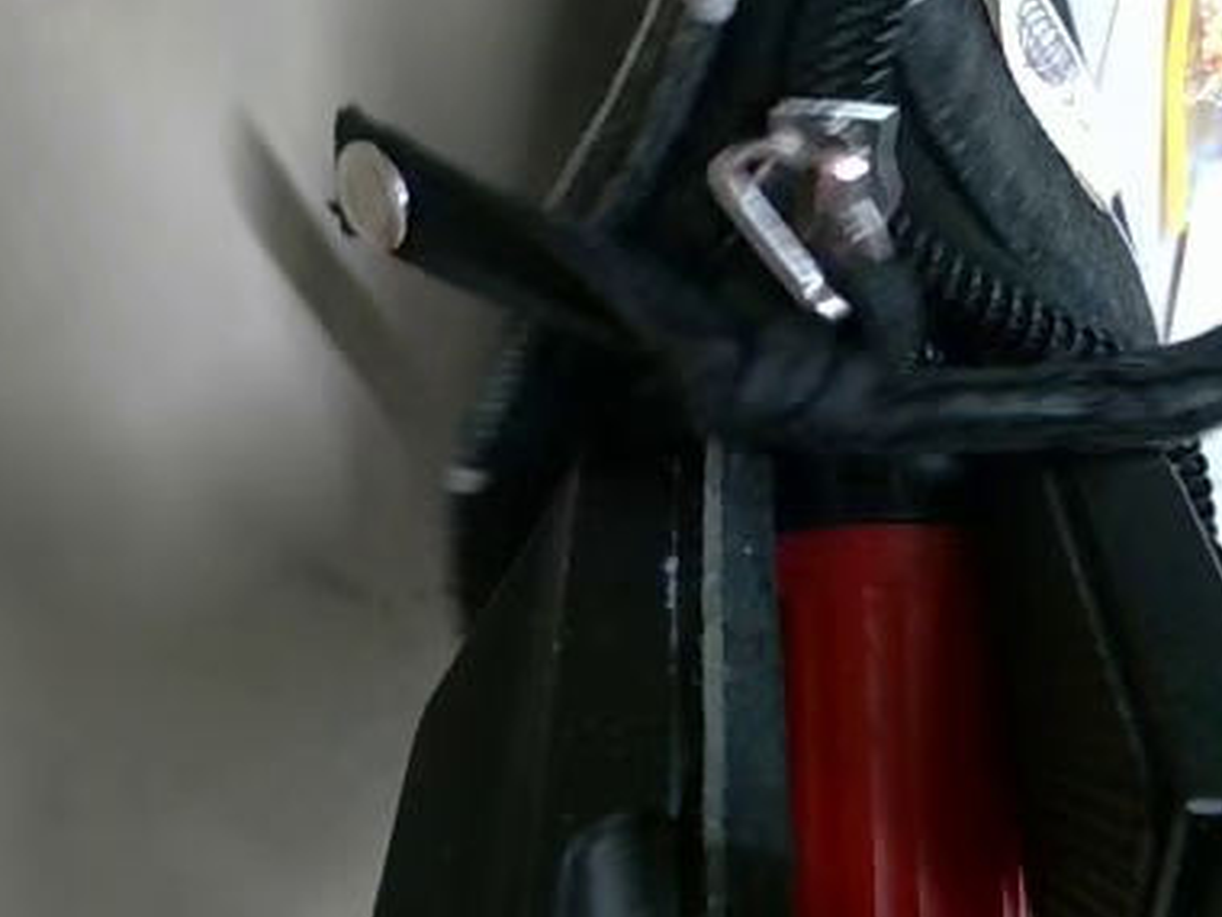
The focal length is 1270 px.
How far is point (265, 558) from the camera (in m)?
0.095
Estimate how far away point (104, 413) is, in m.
0.085
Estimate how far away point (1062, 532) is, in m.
0.070
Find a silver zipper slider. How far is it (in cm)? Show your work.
Location: (831, 152)
Opposite edges: (769, 113), (889, 256)
Span in the image = sqrt((889 - 769)^2 + (256 - 113)^2) = 187 px
Physical span: about 1.1 cm
Distance = focal length * physical span / span in the image = 1270 * 1.1 / 187 = 7.5 cm
